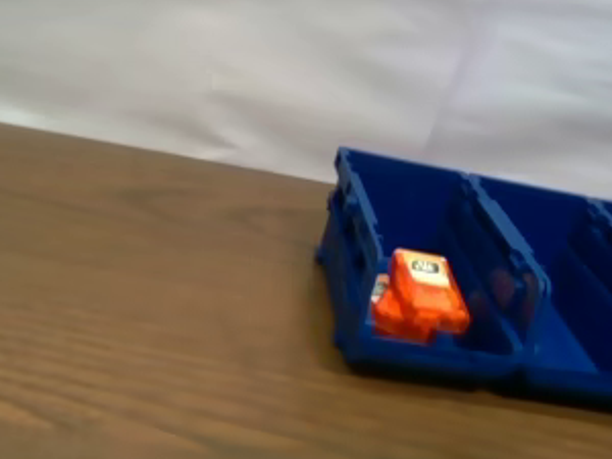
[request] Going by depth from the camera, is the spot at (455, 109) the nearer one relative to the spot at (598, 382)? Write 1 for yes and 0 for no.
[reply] 0
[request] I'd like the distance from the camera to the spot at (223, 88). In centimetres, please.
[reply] I'd estimate 59.6 cm.
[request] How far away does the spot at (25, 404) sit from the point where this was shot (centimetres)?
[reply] Its depth is about 30.5 cm.
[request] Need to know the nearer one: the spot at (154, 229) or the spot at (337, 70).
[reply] Going with the spot at (154, 229).
